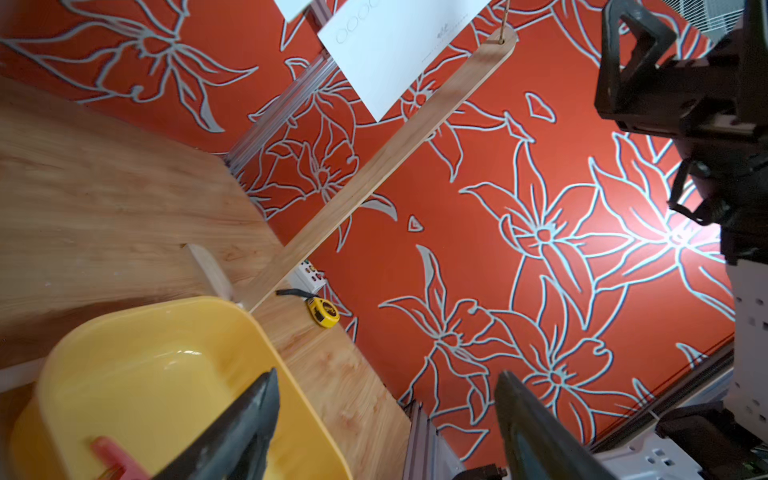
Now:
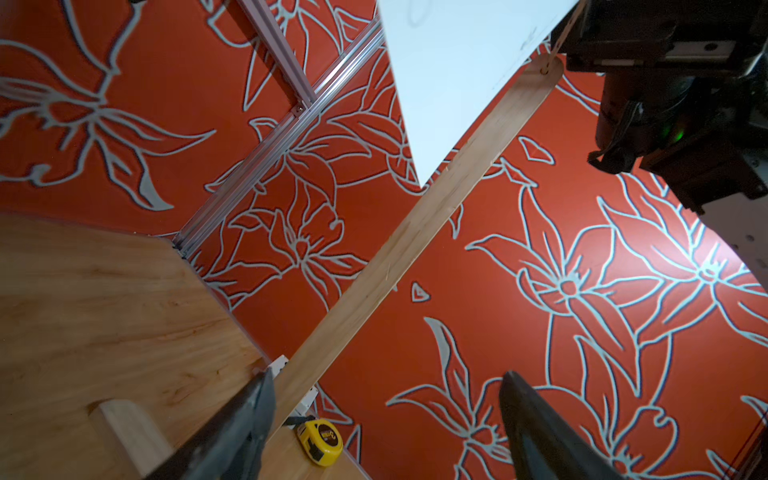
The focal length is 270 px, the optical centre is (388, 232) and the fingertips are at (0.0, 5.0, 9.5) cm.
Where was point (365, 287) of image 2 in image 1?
[349, 191]
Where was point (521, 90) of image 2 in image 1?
[478, 53]
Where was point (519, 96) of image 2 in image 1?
[478, 61]
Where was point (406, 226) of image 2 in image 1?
[383, 152]
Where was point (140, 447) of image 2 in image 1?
[210, 271]
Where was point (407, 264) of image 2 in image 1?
[380, 178]
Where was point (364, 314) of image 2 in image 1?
[346, 207]
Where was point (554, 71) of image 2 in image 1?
[511, 40]
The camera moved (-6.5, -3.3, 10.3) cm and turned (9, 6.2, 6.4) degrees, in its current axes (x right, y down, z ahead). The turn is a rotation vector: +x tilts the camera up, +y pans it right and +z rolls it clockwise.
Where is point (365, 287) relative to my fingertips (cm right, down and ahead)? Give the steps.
In image 1: (349, 191)
Lens distortion: small, but non-square pixels can throw off triangulation
Estimated depth ~ 21.7 cm
Right of the camera ~ -1.9 cm
Down from the camera ~ 4.2 cm
From the fingertips = (right, down, depth) - fingertips = (-1.9, 4.2, 21.7) - (0.0, 5.0, 9.5) = (-1.9, -0.8, 12.2) cm
Is that point where the fingertips would close? no
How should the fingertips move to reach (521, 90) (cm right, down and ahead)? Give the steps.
In image 1: (478, 53)
Lens distortion: small
With the camera's turn undone = (478, 53) rotated by (-9, -6.2, -6.4) degrees = (425, 106)
Disparity in x = 425 - 521 = -96 px
Pixels from centre = 425 - 388 = 37 px
Depth = (focal length * move right - pixels from centre * move ahead) / disparity = (270 * (-6.5) - 37 * 10.3) / (-96) = (-1755 - 381.1) / (-96) = -2136.1 / (-96) = 22.3 cm
Right of the camera ~ 11.0 cm
Down from the camera ~ -11.0 cm
From the fingertips = (right, down, depth) - fingertips = (11.0, -11.0, 22.3) - (0.0, 5.0, 9.5) = (11.0, -16.0, 12.8) cm
Is that point where the fingertips would close? no
